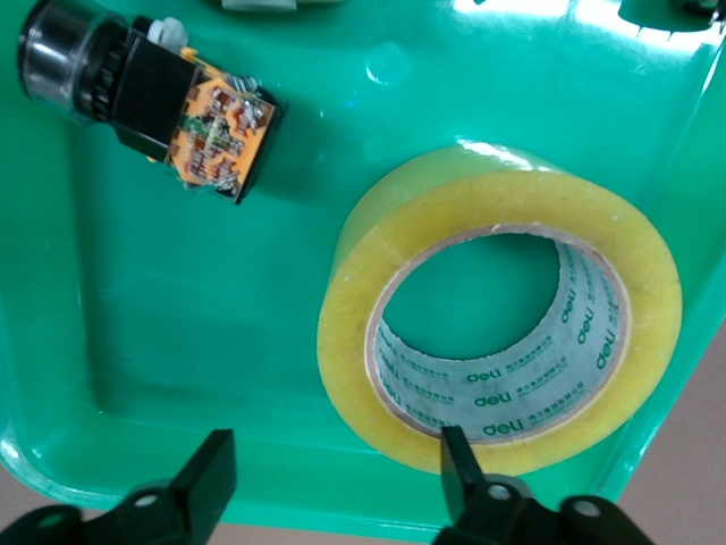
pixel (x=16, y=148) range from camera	14 centimeters
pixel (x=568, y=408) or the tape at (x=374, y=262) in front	The tape at (x=374, y=262)
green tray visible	Yes
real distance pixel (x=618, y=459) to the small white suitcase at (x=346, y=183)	Can't see any small white suitcase
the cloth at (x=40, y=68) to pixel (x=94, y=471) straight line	No cloth in this image
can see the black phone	No
